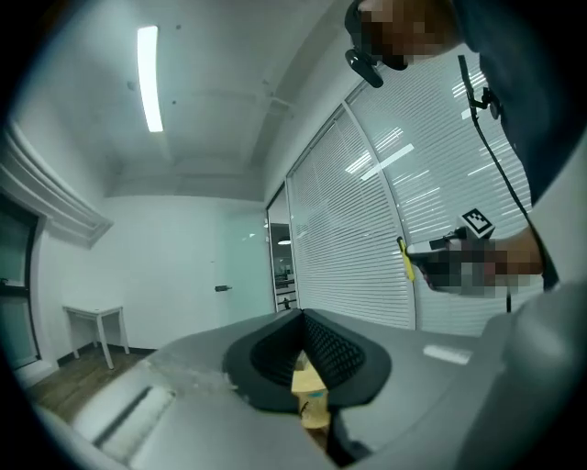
what depth is the spot at (x=259, y=169) at
Reply in plain English.
Answer: About 9.3 ft from the camera.
How far off is the spot at (x=371, y=173) from whoever took this picture? Reply in plain English.
Answer: Roughly 2.5 ft.
From this vantage point, how far off is the spot at (x=308, y=184)? Reply in plain English.
Answer: Maybe 4.5 ft.
Give me the depth of the spot at (x=234, y=175). Reply in plain English.
Answer: Roughly 8.4 ft from the viewpoint.
please estimate depth for the spot at (x=293, y=165)
Reply in plain English.
Answer: About 5.1 ft.
Estimate how far from the lens the spot at (x=323, y=184) is. Reply in plain English.
Answer: It's 3.9 ft away.
What depth does the camera see the spot at (x=308, y=195) at? Reply in plain English.
Answer: 4.5 ft, roughly.
